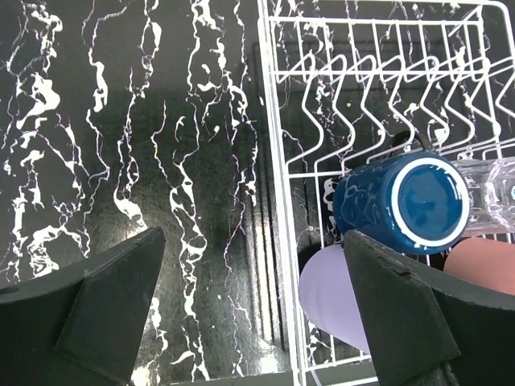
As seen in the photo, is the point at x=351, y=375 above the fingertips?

No.

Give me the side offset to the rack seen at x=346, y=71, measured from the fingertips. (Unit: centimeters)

Right: 10.2 cm.

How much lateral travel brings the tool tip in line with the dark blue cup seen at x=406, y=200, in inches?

Right: 4.6 in.

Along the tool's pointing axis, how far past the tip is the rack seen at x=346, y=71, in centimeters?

About 26.5 cm.

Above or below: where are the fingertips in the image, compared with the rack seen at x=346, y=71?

Below.

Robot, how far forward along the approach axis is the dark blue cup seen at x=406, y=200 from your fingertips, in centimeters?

About 7.3 cm.

